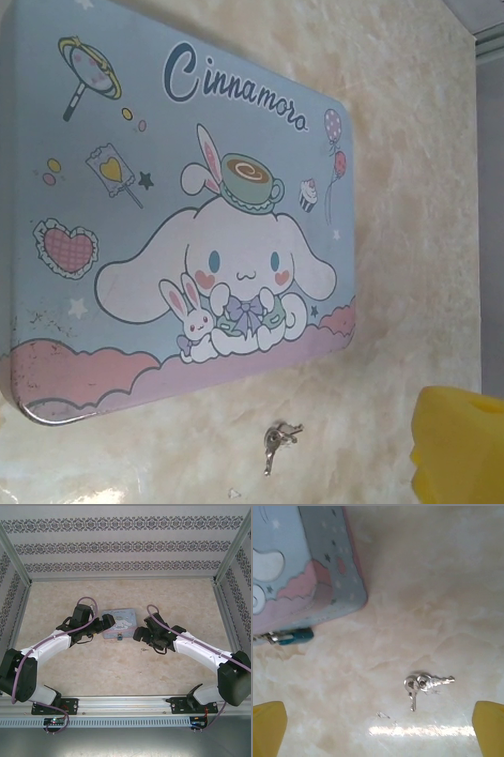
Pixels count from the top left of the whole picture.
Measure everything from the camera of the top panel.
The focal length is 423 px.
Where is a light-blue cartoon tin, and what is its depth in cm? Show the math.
Location: (187, 204)
Endpoints: (158, 22), (158, 398)
Size in the image = 398 − 22 = 376 px
Physical size ≈ 12.7 cm
Distance from the camera = focal length × physical size / size in the image = 423 × 12.7 / 376 = 14.3 cm
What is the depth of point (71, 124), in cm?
12.2
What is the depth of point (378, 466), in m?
0.380
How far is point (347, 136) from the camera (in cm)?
22.2
